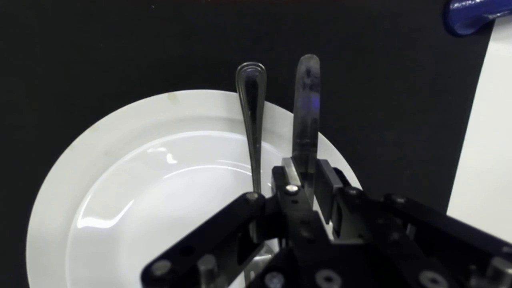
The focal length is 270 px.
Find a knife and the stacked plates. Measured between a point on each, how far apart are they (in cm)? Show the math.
Knife: pixel (307, 107), depth ≈ 16.2 cm
Stacked plates: pixel (52, 210), depth ≈ 18.5 cm
Offset in the image plane ≈ 18.0 cm
Depth offset = 18.5 - 16.2 = 2.3 cm
Distance = √(offset in the image plane² + depth offset²) = √(18.0² + 2.3²) = 18.1 cm
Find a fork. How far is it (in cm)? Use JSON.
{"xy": [251, 96], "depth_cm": 17.7}
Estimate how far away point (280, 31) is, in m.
0.19
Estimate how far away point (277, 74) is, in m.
0.20
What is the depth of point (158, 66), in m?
0.19
